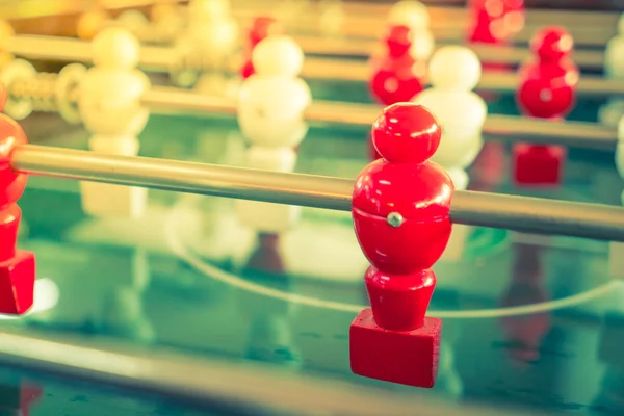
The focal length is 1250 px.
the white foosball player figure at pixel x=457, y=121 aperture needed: 3.6 cm.
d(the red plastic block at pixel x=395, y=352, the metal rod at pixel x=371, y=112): 19.4 cm.
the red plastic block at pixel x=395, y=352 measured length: 3.5 cm.
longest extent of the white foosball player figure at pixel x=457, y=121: 10.9 cm.
